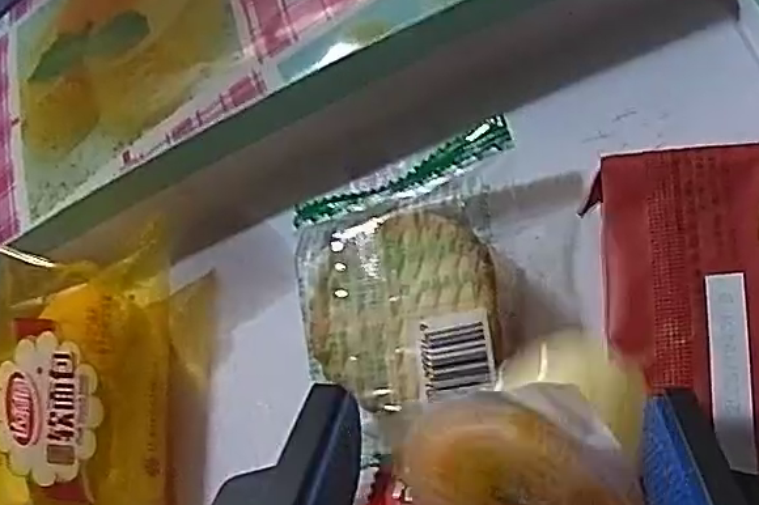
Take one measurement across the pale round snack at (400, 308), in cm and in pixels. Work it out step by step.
Physical span ≈ 4.6 cm
Endpoints: (395, 213), (407, 405)
Span in pixels = √((407 − 395)² + (405 − 213)²) = 192 px
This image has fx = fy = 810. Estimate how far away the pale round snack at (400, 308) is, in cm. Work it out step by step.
Depth = focal length × physical span / span in pixels = 810 × 4.6 / 192 = 19.4 cm
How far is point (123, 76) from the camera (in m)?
0.29
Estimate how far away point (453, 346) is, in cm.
18.0
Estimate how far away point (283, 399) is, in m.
0.21
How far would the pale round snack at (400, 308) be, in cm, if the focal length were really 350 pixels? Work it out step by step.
Depth = focal length × physical span / span in pixels = 350 × 4.6 / 192 = 8.4 cm
